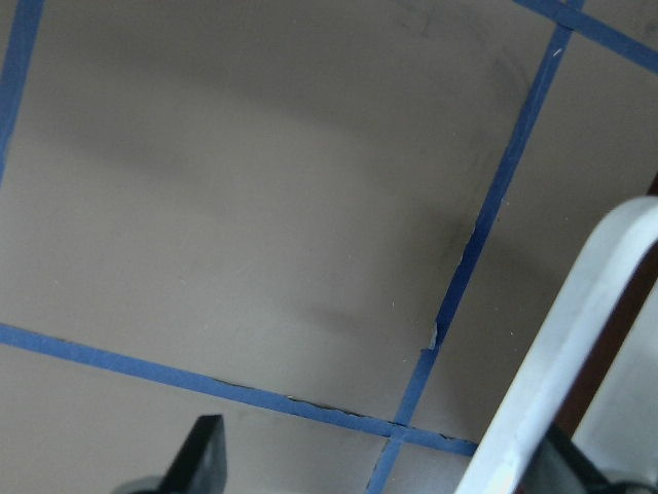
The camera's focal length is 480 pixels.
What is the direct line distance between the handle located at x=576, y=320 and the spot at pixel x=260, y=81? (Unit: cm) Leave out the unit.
17.3
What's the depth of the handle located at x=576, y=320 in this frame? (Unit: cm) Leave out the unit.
11.7
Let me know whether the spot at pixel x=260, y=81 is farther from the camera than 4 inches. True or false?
true
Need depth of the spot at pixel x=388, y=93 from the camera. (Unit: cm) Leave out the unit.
23.6
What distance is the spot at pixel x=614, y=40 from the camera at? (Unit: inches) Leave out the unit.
9.8
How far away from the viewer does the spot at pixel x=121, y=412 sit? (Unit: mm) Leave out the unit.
252
